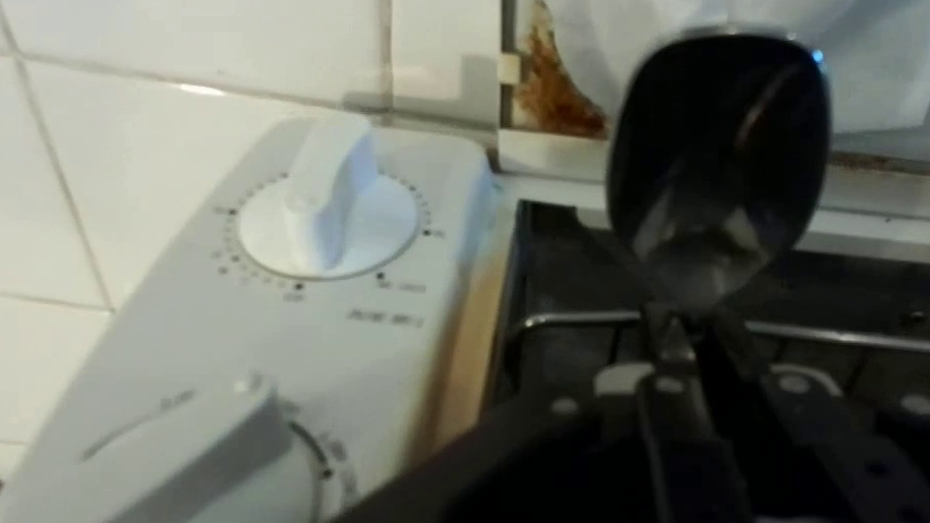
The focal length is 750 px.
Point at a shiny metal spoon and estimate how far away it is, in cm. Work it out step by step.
Pixel: (720, 139)
Endpoints: (697, 310), (735, 30)
Size in the image = √((735 − 697)² + (310 − 30)²) = 283 px
Real size ≈ 5.8 cm
Distance = focal length × real size / size in the image = 750 × 5.8 / 283 = 15.4 cm
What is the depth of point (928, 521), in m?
0.088
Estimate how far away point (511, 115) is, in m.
0.221
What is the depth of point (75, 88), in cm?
23.0
